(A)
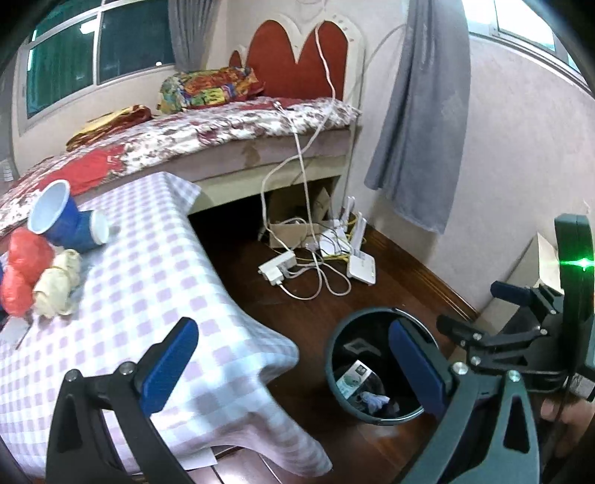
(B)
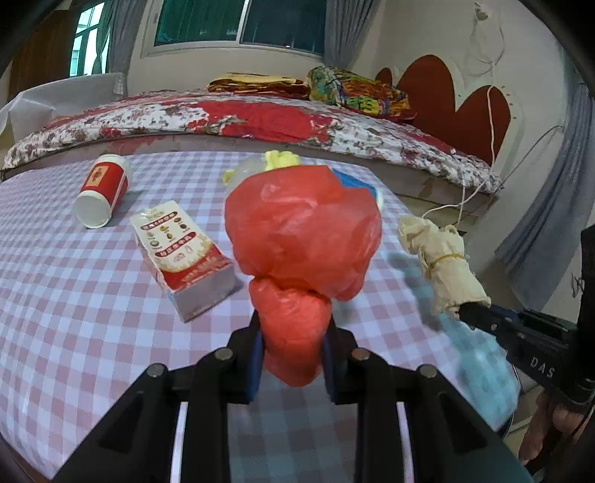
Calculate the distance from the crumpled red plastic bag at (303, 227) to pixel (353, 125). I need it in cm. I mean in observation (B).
~54.4 centimetres

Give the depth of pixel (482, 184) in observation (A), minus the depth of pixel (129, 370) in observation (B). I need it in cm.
39.4 centimetres

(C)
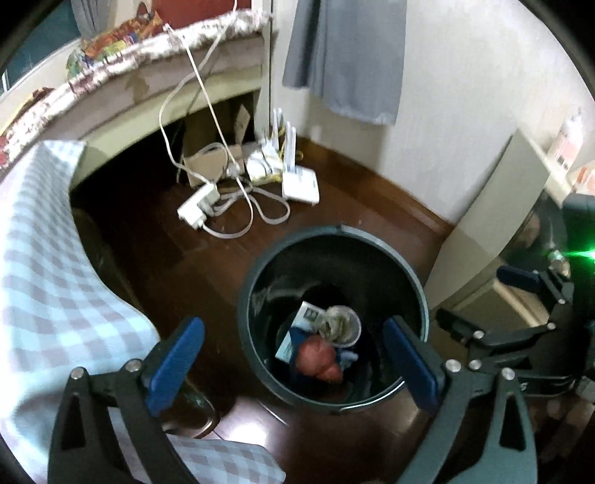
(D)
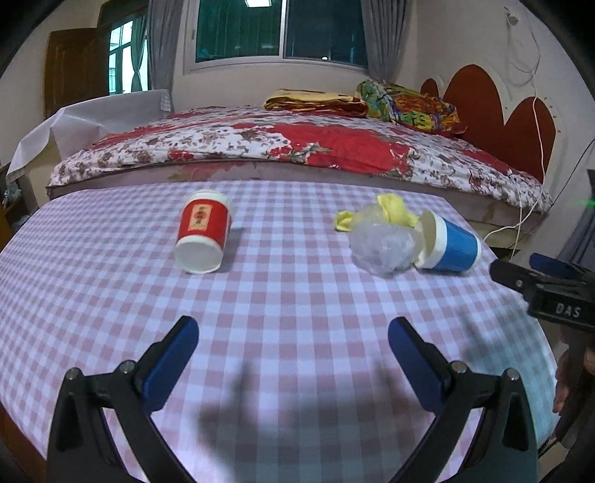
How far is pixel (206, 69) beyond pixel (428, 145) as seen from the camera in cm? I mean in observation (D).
~83.6 centimetres

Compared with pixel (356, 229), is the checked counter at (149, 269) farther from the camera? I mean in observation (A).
no

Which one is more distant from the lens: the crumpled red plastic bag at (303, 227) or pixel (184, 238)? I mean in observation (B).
pixel (184, 238)

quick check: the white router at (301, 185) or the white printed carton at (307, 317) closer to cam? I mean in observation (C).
the white printed carton

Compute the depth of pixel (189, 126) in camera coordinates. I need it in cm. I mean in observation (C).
~69.3 centimetres

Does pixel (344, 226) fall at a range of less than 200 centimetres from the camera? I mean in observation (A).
yes

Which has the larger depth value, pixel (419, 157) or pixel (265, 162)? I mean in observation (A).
pixel (265, 162)

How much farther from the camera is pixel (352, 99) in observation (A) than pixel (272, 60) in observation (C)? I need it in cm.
18.1 centimetres

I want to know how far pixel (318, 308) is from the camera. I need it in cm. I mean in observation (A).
~72.0 centimetres

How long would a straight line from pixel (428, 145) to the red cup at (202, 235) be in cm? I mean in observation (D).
~71.4 centimetres

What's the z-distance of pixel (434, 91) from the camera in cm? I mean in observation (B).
~86.6 centimetres

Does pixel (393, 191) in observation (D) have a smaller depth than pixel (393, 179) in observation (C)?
yes

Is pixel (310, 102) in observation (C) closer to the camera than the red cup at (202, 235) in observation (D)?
no

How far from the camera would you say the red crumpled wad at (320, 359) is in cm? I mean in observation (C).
~35.5 centimetres

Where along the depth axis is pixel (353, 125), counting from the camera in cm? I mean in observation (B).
~49.8 centimetres

